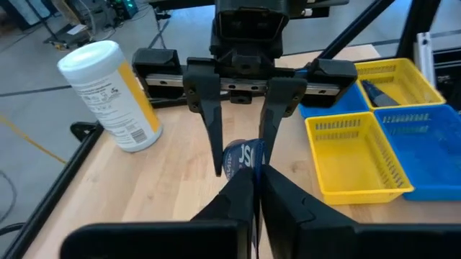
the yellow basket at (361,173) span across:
11.4 centimeters
